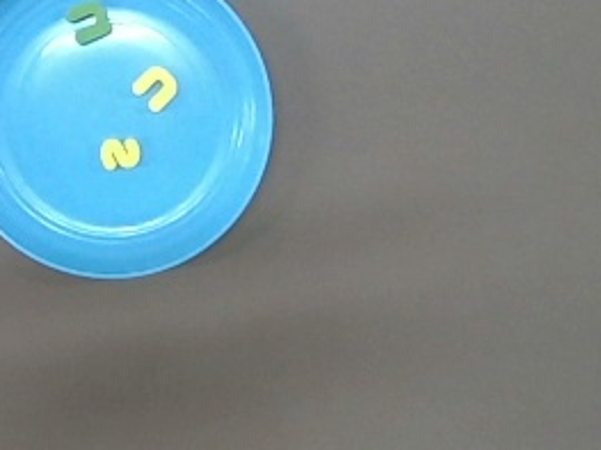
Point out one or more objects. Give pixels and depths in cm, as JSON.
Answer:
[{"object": "blue plate", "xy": [26, 126], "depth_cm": 53.2}]

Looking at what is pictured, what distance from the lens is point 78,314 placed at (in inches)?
22.44

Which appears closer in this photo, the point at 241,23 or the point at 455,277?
the point at 241,23

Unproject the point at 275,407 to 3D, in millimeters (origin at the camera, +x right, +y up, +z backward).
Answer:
(-18, -123, -606)

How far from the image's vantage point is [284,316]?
0.594m

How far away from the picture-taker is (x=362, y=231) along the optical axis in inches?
23.26

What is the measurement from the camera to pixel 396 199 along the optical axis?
0.590m

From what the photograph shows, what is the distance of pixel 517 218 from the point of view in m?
0.607

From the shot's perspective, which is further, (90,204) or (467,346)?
(467,346)

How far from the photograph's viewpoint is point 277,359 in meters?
0.599

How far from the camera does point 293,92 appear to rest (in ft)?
1.850

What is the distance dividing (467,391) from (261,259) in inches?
6.65

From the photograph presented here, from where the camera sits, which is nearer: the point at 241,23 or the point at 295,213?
the point at 241,23

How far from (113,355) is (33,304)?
6.3 centimetres

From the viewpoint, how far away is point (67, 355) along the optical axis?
22.61 inches

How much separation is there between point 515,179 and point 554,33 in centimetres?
9.5

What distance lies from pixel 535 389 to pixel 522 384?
10mm

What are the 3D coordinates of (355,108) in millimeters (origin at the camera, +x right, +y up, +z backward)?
(33, 74, -573)
